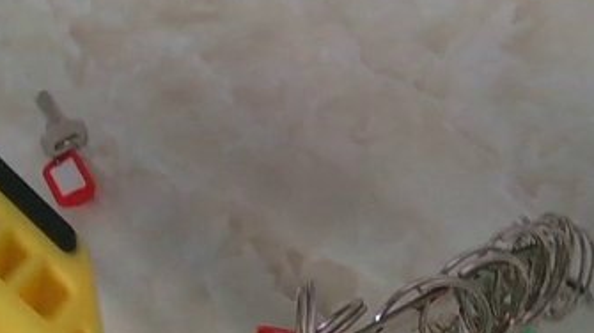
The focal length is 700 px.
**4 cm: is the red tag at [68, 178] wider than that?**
no

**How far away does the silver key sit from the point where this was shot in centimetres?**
approximately 40.1 cm

